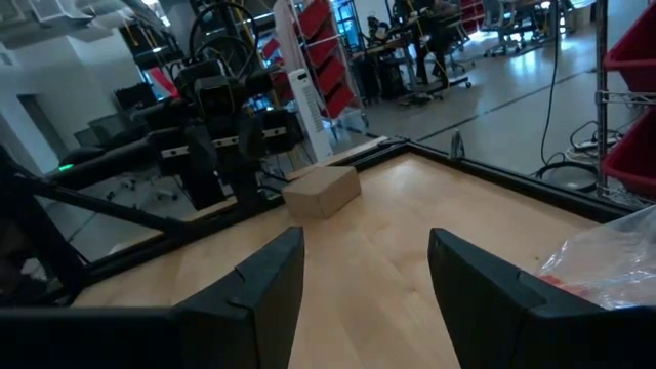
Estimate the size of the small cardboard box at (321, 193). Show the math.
Physical size ~ 14.6 cm
Endpoints: (289, 212), (357, 173)
Apparent size = sqrt((357 - 289)**2 + (212 - 173)**2) = 78 px
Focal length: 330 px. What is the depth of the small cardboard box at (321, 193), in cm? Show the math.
Depth = focal length * physical size / apparent size = 330 * 14.6 / 78 = 61.8 cm
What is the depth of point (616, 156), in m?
1.063
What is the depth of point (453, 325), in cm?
8.6
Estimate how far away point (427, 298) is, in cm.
34.4
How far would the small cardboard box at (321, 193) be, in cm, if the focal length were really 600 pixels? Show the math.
Depth = focal length * physical size / apparent size = 600 * 14.6 / 78 = 112.3 cm
